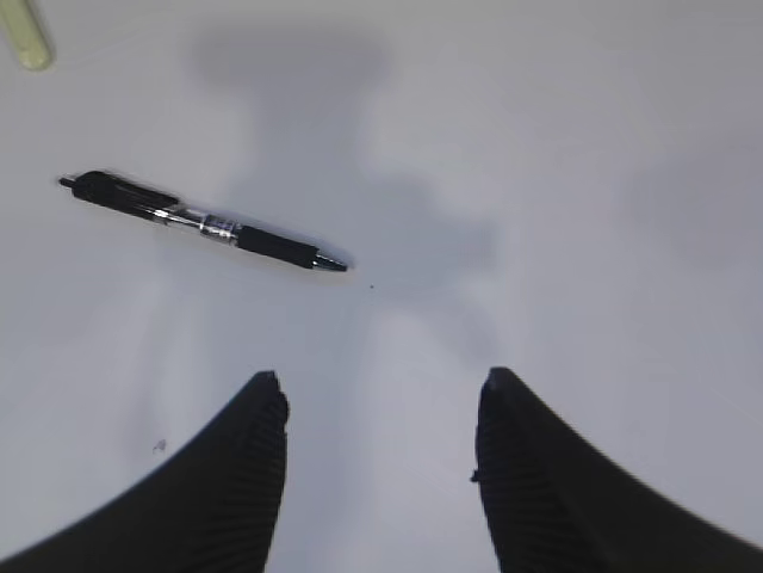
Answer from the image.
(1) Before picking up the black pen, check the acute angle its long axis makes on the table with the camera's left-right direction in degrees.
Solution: About 18°.
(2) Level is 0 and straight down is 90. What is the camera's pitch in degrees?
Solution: About 87°.
